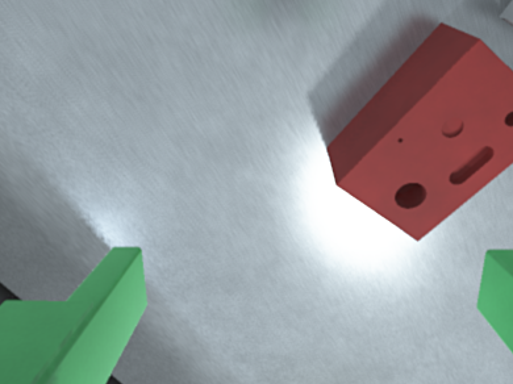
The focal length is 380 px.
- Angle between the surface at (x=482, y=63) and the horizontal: 0 degrees
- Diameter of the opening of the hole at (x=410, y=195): 26mm
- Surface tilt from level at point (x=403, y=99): 90 degrees
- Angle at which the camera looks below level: 57 degrees
